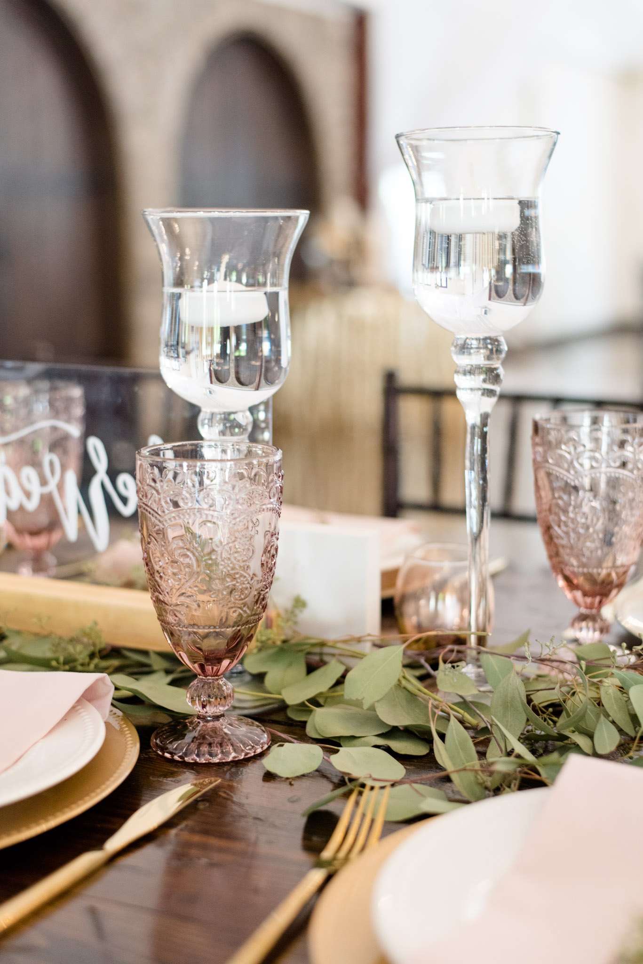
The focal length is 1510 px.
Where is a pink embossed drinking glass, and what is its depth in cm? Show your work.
Location: (208, 576)
Endpoints: (208, 444), (211, 761)
Size in pixels = √((211 − 208)² + (761 − 444)²) = 317 px
True size ≈ 18.0 cm
Distance = focal length × true size ÷ size in pixels = 1510 × 18.0 ÷ 317 = 85.7 cm
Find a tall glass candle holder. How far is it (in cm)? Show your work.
Location: (478, 277)
Endpoints: (474, 659), (478, 127)
Size in pixels = √((478 − 474)² + (659 − 127)²) = 532 px
True size ≈ 32.4 cm
Distance = focal length × true size ÷ size in pixels = 1510 × 32.4 ÷ 532 = 92.0 cm
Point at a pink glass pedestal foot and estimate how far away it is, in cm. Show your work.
Location: (210, 739)
Endpoints: (151, 741), (269, 737)
Size in pixels = √((269 − 151)² + (741 − 737)²) = 118 px
True size ≈ 6.7 cm
Distance = focal length × true size ÷ size in pixels = 1510 × 6.7 ÷ 118 = 85.7 cm
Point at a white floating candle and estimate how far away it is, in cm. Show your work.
Location: (223, 306)
Endpoints: (179, 308), (267, 304)
Size in pixels = √((267 − 179)² + (308 − 304)²) = 88 px
True size ≈ 5.7 cm
Distance = focal length × true size ÷ size in pixels = 1510 × 5.7 ÷ 88 = 97.8 cm
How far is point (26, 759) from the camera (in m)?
0.798
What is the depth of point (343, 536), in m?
1.016
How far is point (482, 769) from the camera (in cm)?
79.5
